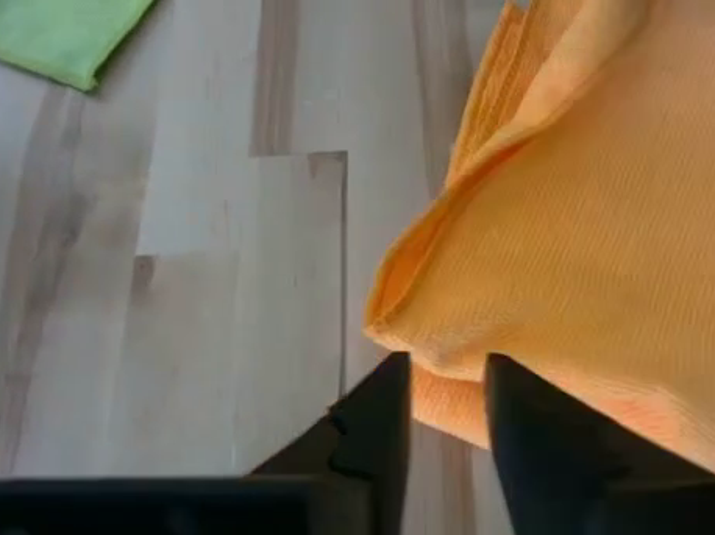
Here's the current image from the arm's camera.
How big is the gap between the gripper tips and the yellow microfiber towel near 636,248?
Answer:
9.9 cm
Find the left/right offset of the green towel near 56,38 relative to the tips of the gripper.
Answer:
left 17.8 cm
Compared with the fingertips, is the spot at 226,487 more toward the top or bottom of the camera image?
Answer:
bottom
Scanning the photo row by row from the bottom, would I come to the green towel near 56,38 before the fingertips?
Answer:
no
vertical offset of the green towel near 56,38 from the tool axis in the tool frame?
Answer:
up 8.5 cm
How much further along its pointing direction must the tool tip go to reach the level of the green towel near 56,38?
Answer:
17.1 cm
